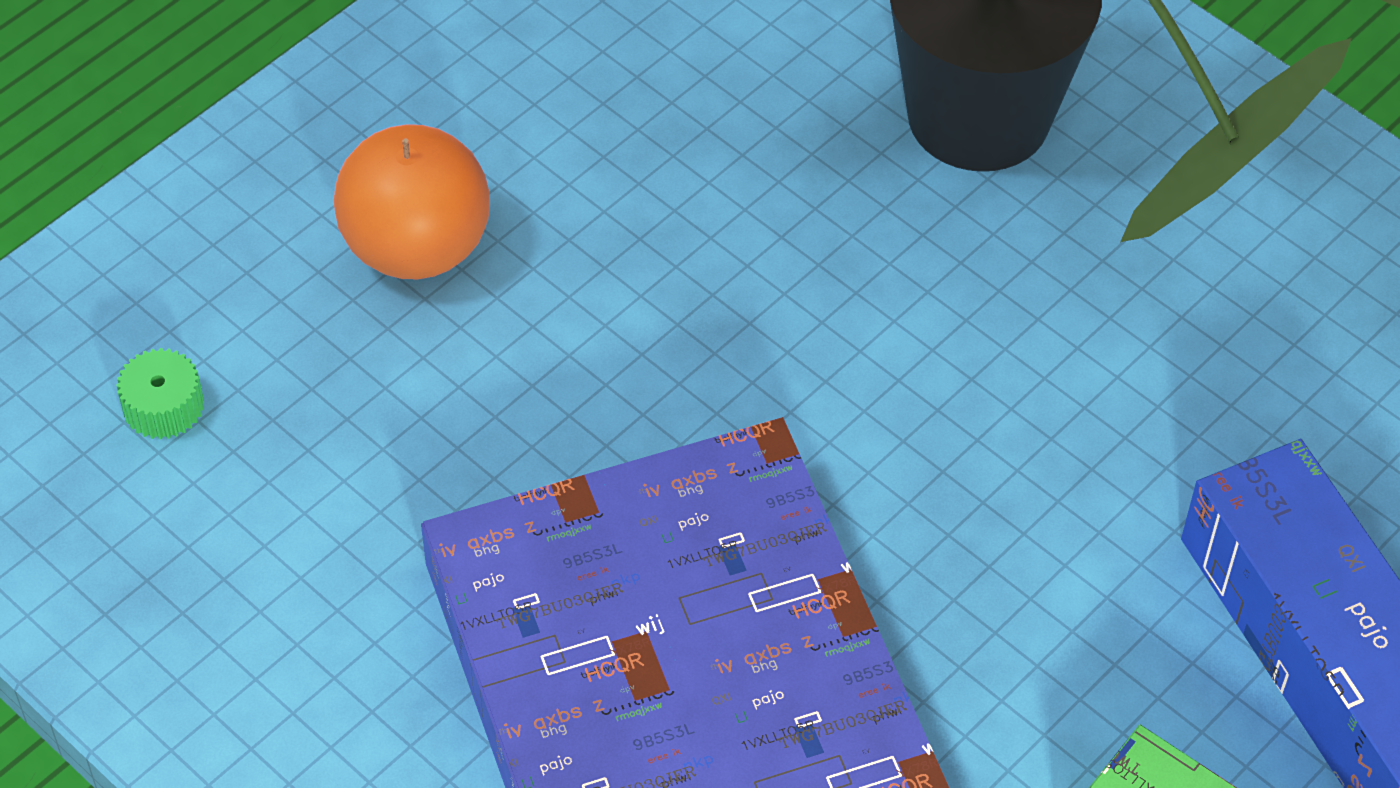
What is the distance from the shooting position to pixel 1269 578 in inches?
45.73

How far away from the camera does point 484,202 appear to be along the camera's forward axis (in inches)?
50.04

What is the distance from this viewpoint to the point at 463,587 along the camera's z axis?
46.10 inches

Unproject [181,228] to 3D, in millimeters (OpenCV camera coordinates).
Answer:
(-223, -71, 1309)

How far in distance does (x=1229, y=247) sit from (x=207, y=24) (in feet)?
4.114

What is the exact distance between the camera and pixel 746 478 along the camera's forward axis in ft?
3.940

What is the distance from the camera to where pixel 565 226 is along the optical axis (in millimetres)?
1312

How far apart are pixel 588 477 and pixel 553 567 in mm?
44

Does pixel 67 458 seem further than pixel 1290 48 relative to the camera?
No

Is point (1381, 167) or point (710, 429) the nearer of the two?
point (710, 429)

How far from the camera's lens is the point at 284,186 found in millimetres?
1323

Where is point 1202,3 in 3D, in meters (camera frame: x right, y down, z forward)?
(0.397, -0.309, 2.402)

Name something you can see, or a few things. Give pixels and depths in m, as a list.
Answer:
- gear (160, 393): 1.238 m

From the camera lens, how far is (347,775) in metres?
1.160

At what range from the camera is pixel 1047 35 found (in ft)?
4.164

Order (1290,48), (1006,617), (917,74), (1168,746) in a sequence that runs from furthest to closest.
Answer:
1. (1290,48)
2. (917,74)
3. (1006,617)
4. (1168,746)

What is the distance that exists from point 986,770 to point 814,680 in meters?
0.077

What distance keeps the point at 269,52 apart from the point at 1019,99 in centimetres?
119.0
